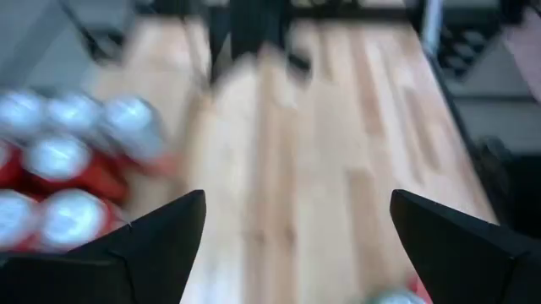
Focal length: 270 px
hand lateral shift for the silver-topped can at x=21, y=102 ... Left: 31.4 centimeters
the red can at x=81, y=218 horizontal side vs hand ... Left
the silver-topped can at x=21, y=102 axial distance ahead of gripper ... 23.1 centimeters
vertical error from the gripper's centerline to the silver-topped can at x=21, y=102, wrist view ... Up: 0.2 centimeters
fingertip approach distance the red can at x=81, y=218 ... 11.8 centimeters
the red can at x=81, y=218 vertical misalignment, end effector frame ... Down: 8.6 centimeters
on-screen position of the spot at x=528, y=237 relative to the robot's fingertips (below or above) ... Below
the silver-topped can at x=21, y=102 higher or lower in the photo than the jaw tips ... Higher
